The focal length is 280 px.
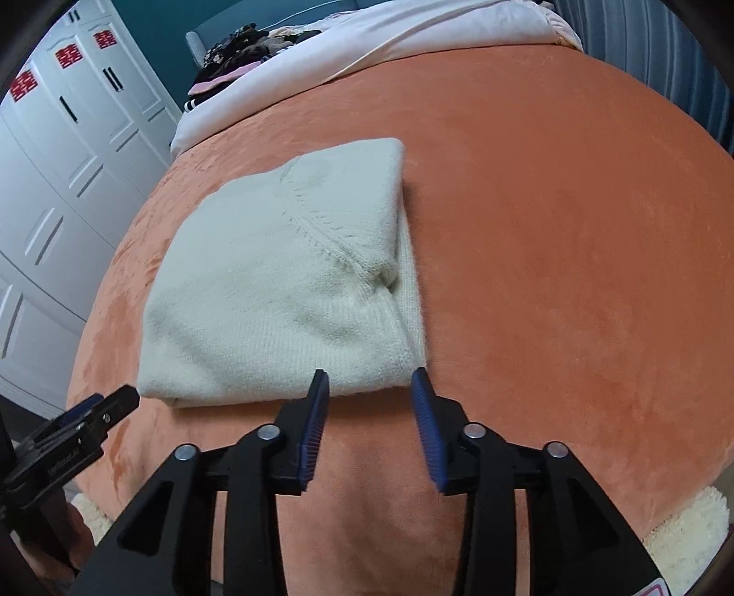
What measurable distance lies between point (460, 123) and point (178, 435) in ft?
1.711

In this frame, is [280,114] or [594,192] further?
[280,114]

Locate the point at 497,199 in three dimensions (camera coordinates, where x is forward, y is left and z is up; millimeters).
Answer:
(243, -123, 106)

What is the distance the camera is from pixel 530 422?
150 mm

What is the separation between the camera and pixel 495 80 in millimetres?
414

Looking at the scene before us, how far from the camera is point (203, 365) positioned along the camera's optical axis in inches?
7.24

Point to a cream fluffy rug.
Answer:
(688, 527)

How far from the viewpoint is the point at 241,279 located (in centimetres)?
20.0

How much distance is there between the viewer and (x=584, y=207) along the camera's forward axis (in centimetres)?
21.1

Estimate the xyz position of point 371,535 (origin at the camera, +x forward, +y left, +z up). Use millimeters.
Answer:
(141, -1, -147)

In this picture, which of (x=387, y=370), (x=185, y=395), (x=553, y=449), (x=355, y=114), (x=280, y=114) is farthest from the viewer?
(x=280, y=114)

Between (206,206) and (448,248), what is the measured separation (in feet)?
0.876

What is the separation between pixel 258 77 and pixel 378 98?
47.9 centimetres

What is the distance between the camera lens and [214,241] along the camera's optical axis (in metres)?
0.227

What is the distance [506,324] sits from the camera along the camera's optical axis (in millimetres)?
186

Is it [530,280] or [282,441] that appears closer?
[282,441]

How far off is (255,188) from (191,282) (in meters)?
0.122

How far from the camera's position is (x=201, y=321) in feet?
0.636
